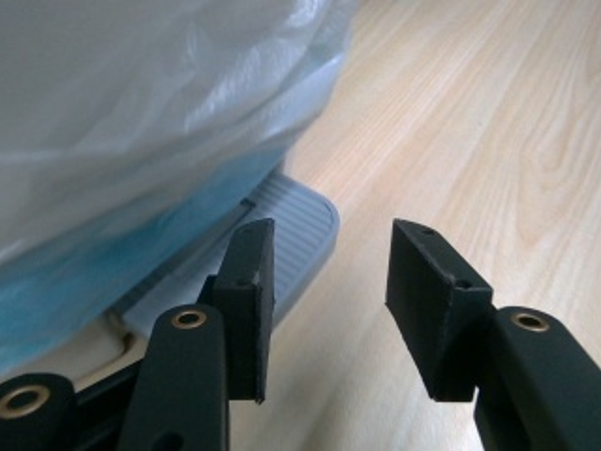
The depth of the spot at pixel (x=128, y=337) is 125 mm.
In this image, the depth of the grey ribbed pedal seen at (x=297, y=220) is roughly 129 mm.
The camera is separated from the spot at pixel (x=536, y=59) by 261 mm.
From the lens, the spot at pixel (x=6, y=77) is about 47 mm away.
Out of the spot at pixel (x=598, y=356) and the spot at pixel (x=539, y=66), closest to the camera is the spot at pixel (x=598, y=356).
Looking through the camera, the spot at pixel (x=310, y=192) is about 136 mm away.
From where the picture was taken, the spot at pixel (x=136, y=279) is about 94 mm away.
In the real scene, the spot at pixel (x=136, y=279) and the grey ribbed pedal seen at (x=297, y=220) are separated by 53 mm, point to point.
